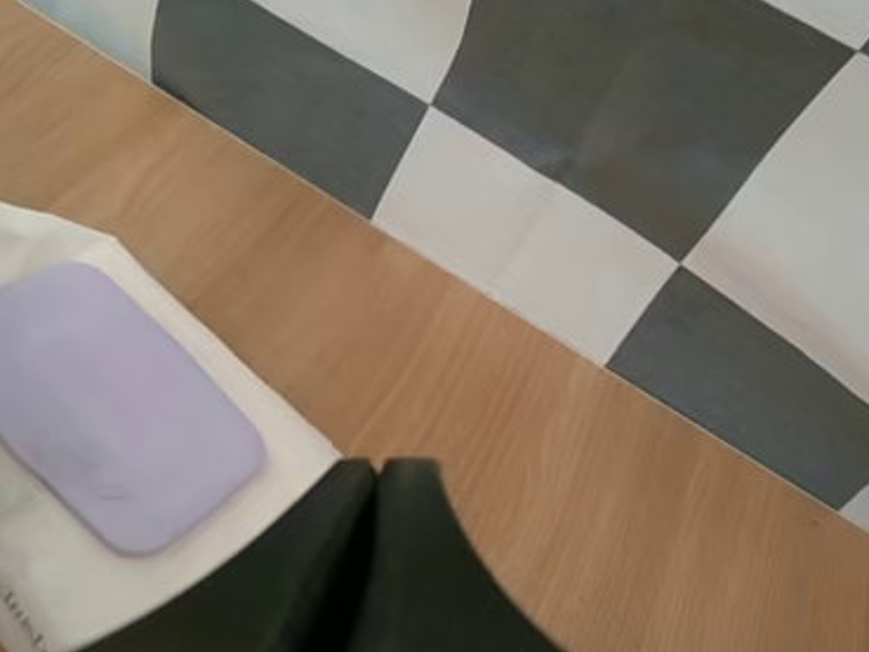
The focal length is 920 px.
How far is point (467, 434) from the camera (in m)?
0.46
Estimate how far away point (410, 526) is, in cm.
9.6
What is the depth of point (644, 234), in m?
0.47
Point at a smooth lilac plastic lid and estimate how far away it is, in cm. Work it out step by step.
Position in the image: (97, 401)
Endpoints: (24, 462), (166, 330)
Span in pixels = √((166 - 24)² + (462 - 330)²) = 194 px
Actual span ≈ 6.9 cm
Depth = focal length · actual span / span in pixels = 920 · 6.9 / 194 = 32.7 cm
